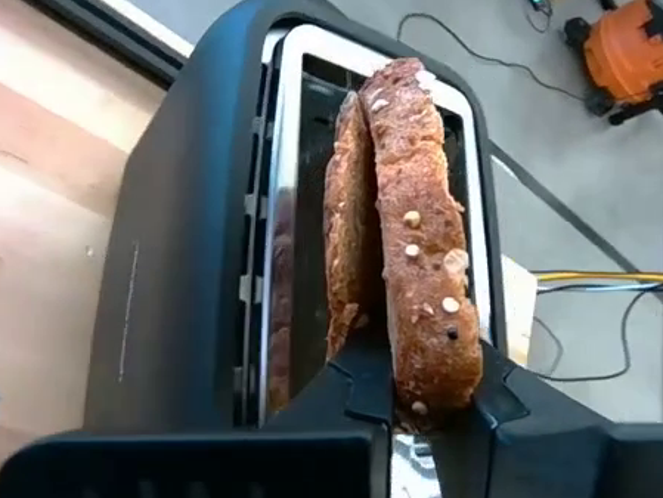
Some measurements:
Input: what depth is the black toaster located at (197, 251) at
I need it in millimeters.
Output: I'd estimate 150 mm.
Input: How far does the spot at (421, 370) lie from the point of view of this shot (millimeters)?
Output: I'd say 72 mm.
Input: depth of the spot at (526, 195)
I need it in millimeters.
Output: That's 1946 mm.
